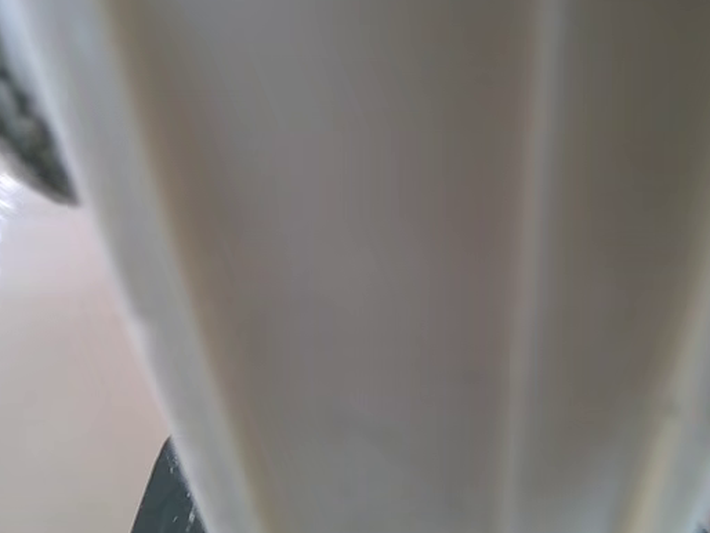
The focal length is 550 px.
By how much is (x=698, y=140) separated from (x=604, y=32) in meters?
0.012

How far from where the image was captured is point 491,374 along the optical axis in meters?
0.053

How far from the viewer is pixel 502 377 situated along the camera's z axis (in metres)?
0.053

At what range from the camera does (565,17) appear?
4.2 cm

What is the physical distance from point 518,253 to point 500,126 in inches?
0.44

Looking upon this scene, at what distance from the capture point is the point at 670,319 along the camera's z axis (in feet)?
0.164

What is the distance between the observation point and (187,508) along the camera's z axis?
6.2 cm

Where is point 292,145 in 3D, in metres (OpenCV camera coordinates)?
(-0.005, -0.010, 0.045)

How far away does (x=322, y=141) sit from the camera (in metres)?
0.045

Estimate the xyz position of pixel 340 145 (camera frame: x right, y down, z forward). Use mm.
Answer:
(-1, -10, 45)

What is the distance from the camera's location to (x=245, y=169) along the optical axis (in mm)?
46

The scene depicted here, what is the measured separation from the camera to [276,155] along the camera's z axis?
0.045 m

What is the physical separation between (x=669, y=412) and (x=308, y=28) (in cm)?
4.9

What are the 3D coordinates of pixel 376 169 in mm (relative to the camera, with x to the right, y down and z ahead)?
(2, -8, 46)

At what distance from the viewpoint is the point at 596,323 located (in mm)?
50
